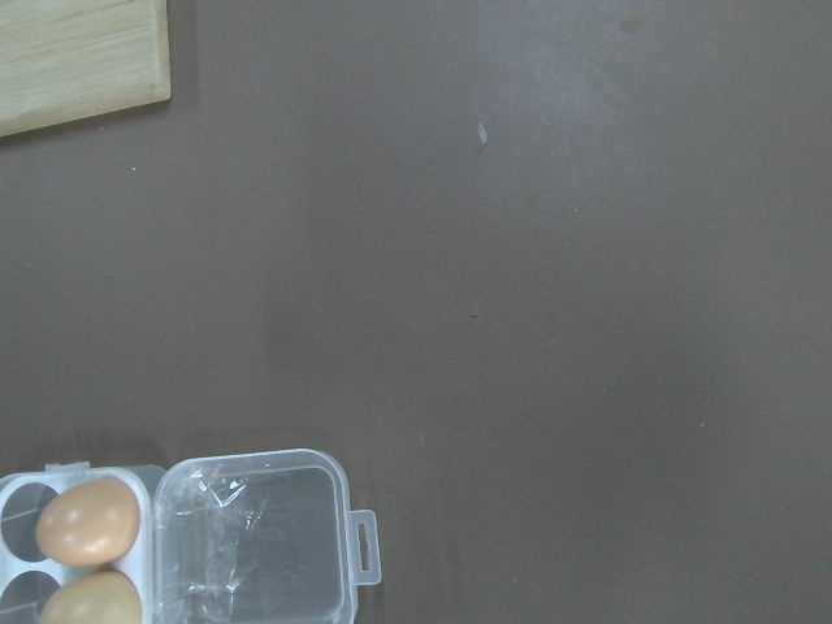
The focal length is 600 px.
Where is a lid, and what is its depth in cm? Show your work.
Position in the image: (261, 540)
Edges: (155, 536), (376, 536)
Size in the image = 376 − 155 = 221 px
Physical size ≈ 11.8 cm
Depth = focal length × physical size / size in the image = 600 × 11.8 / 221 = 32.0 cm
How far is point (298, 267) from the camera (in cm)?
35.8
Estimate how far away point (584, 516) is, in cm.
31.0
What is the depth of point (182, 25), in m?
0.397
